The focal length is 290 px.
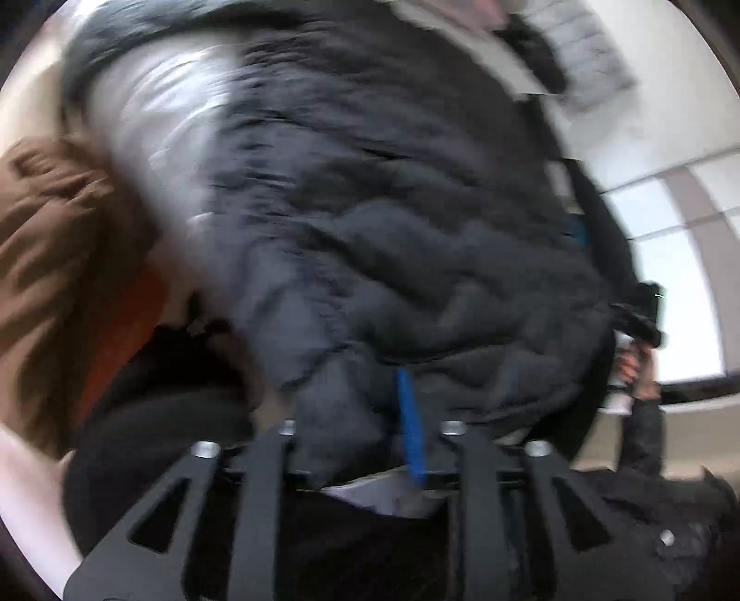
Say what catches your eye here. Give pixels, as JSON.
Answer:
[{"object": "blue tag", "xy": [410, 430]}, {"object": "brown garment", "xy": [56, 259]}, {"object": "dark grey quilted puffer jacket", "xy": [393, 241]}]

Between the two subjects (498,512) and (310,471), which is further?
(310,471)

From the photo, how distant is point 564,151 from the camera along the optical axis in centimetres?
67.2

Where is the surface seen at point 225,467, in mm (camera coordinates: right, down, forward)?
(-41, 48, 65)

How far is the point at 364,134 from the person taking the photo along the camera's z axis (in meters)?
0.197

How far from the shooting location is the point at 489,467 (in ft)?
0.198

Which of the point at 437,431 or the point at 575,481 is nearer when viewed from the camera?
the point at 575,481

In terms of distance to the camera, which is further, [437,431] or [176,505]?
[437,431]

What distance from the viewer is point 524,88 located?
0.626 meters

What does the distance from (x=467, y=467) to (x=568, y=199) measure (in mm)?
808

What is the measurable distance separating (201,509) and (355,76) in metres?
0.313

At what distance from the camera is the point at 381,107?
207mm

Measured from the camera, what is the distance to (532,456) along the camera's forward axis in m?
0.062

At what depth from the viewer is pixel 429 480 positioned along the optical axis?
65mm

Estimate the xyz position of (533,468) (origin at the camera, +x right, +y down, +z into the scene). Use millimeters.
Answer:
(45, 44, 57)

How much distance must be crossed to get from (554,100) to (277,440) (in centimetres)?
162.9

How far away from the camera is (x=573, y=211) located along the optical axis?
0.595 m
